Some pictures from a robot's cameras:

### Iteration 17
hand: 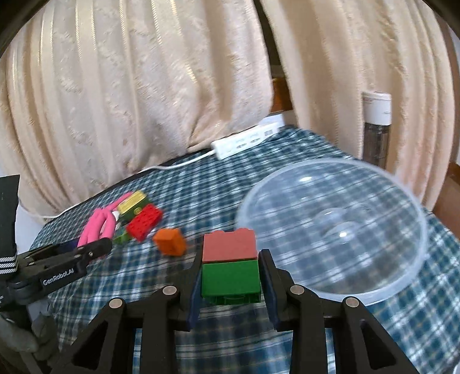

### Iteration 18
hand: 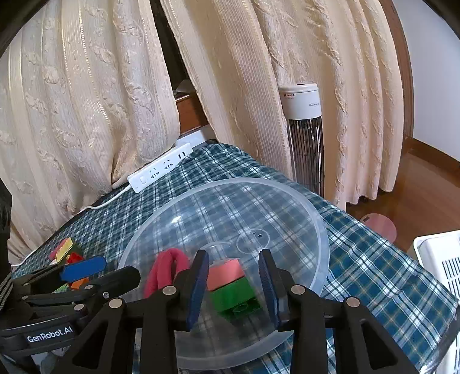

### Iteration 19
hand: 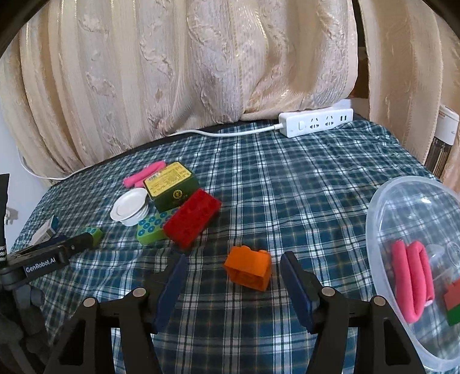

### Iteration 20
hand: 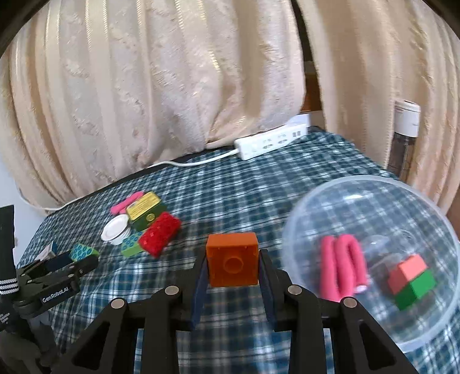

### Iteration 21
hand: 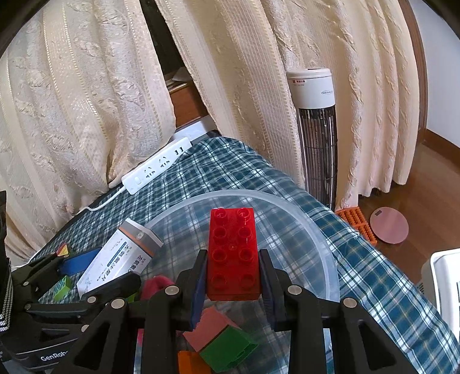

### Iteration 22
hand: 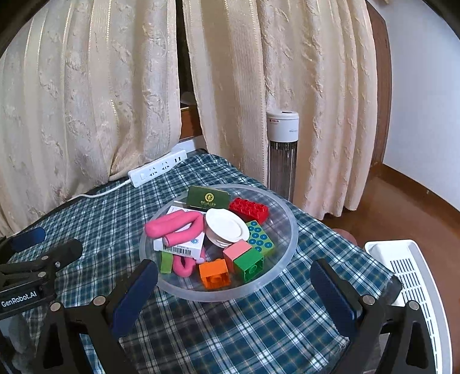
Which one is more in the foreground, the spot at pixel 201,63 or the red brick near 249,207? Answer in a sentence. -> That would be the red brick near 249,207.
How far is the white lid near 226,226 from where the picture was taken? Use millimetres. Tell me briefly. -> 241 mm from the camera.
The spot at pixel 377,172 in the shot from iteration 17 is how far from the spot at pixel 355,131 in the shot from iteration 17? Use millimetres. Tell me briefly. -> Looks like 299 mm.
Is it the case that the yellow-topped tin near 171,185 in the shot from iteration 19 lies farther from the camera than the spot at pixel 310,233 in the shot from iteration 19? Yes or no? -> Yes
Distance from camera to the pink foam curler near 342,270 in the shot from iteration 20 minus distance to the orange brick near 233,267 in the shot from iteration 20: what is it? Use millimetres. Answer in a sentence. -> The pink foam curler near 342,270 in the shot from iteration 20 is farther by 30 mm.
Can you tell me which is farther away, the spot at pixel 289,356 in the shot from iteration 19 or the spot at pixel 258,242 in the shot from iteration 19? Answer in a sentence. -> The spot at pixel 258,242 in the shot from iteration 19 is the farther one.
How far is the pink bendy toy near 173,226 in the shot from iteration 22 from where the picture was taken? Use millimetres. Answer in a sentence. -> I'd say 209 mm.
